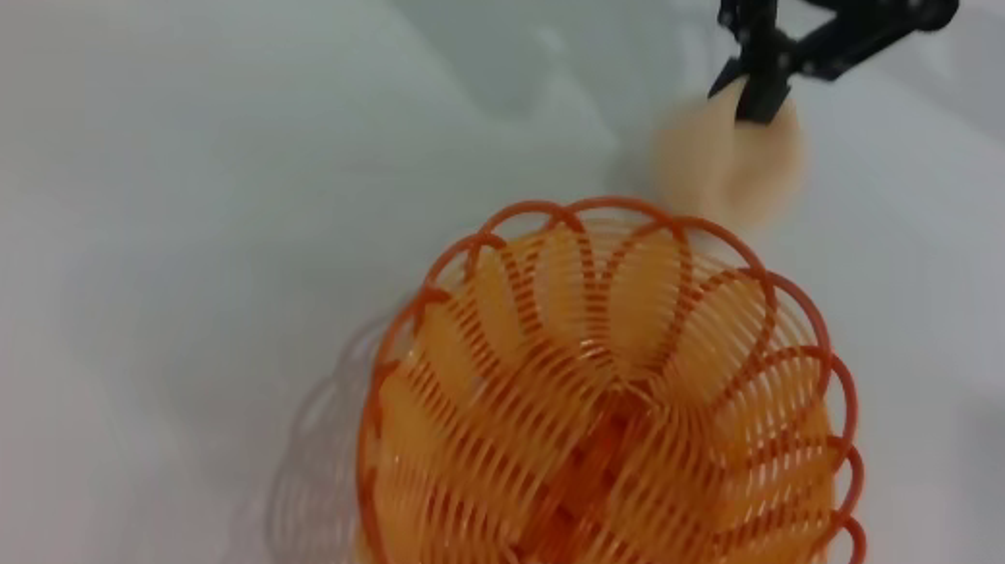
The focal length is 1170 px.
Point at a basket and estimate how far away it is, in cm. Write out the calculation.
Position in the image: (600, 449)
Endpoints: (360, 441), (851, 441)
Span in pixels = 851 - 360 = 491 px
True span ≈ 13.4 cm
Depth = focal length × true span / span in pixels = 1170 × 13.4 / 491 = 31.9 cm
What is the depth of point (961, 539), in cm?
39.1
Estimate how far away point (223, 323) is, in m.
0.360
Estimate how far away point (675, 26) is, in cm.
54.7
